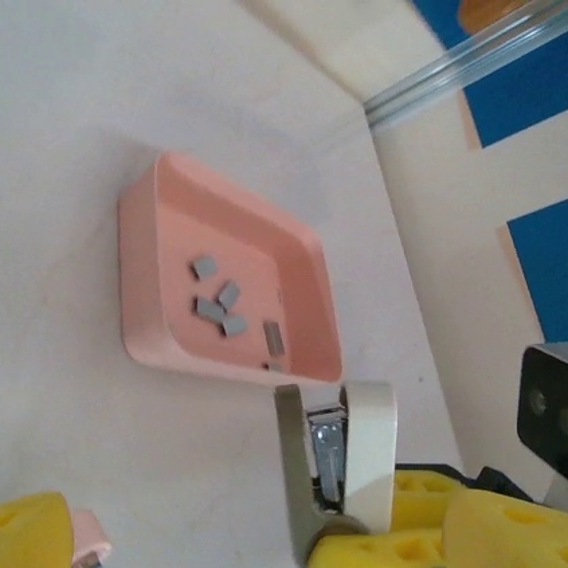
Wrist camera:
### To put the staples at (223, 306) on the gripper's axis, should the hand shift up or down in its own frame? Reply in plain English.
In the gripper's frame, pointing straight at the staples at (223, 306) requires the gripper to move down.

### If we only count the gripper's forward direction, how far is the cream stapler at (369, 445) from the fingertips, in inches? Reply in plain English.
To be level with the cream stapler at (369, 445), the gripper must still advance 2.4 inches.

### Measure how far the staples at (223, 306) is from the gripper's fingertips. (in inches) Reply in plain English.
Distance from the fingertips to the staples at (223, 306): 11.2 inches.

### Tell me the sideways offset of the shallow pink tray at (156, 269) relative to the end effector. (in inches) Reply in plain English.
The sideways correction needed to align the end effector with the shallow pink tray at (156, 269) is 2.1 inches left.

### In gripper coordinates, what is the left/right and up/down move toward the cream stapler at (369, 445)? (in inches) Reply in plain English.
To line the gripper up with the cream stapler at (369, 445) in its own frame, it should move 1.4 inches right and 1.3 inches down.

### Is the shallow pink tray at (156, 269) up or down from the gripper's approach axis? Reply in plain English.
To aim directly at the shallow pink tray at (156, 269), the end effector must shift, in its own frame, down.

